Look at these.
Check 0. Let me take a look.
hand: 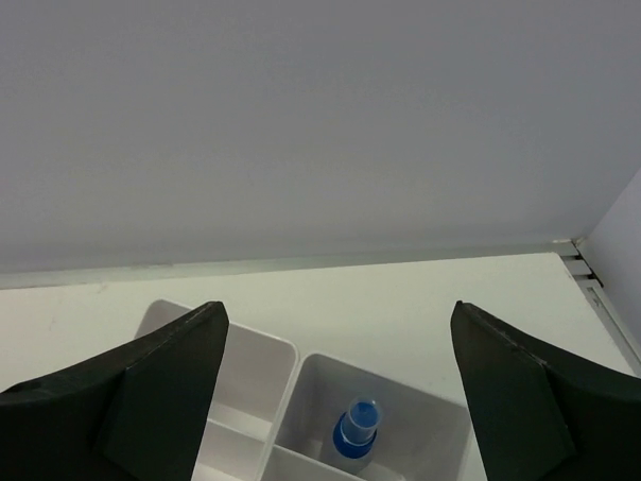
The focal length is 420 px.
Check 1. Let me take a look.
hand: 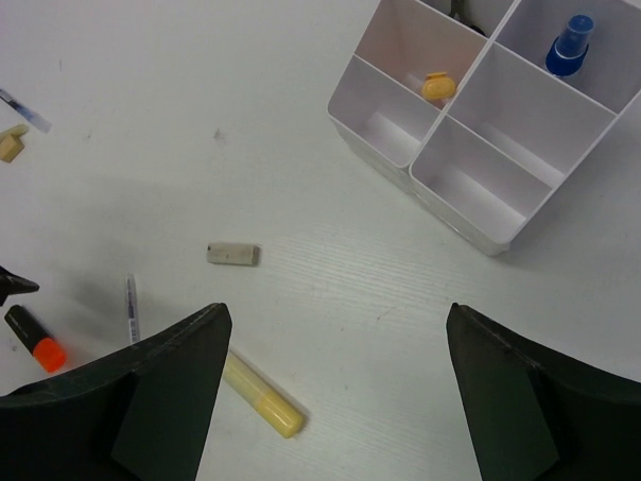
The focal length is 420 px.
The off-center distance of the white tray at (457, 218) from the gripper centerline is 93 millimeters right.
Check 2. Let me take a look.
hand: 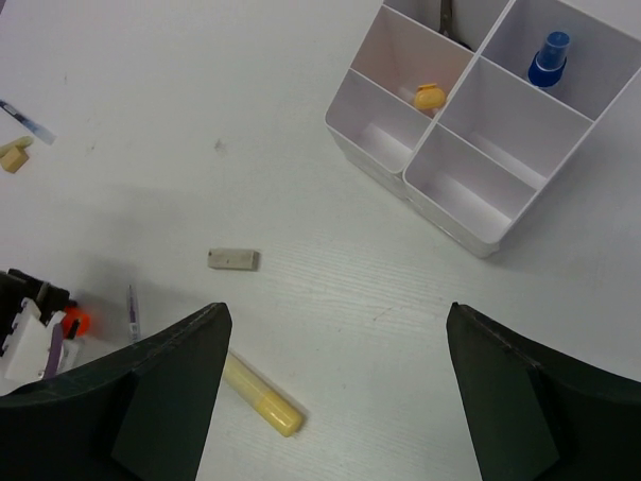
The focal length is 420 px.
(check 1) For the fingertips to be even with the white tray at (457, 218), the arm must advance 152 millimeters.
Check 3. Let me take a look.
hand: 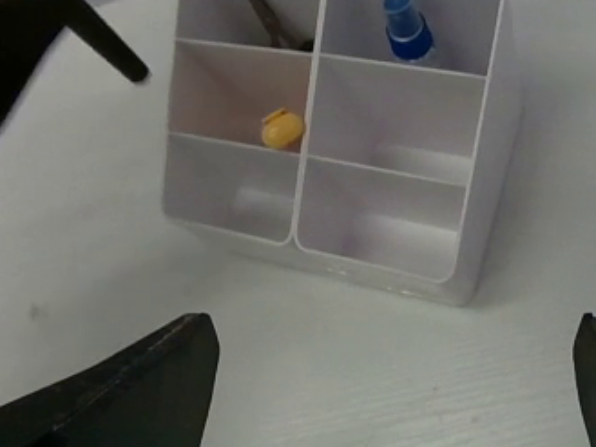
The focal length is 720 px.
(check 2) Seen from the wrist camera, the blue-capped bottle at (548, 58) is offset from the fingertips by 144 millimeters right.
